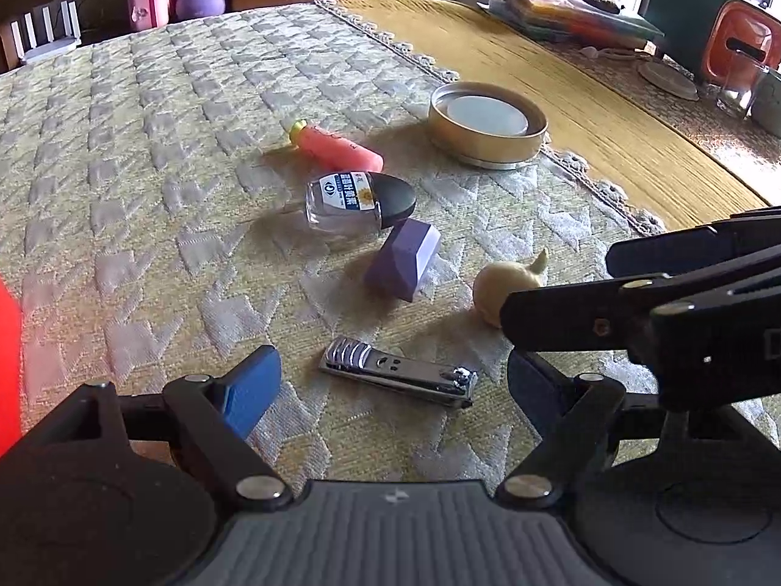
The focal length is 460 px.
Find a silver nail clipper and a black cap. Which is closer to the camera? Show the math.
Silver nail clipper: at (400, 372), depth ≈ 15.7 cm
Black cap: at (396, 199), depth ≈ 21.6 cm
Compare the depths: 15.7 < 21.6
Answer: silver nail clipper
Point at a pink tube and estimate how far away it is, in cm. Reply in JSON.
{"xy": [336, 146], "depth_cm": 24.1}
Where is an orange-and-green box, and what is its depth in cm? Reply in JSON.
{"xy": [717, 27], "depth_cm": 41.1}
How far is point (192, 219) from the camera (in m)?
0.211
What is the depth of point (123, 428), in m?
0.067
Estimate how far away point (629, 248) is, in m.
0.182
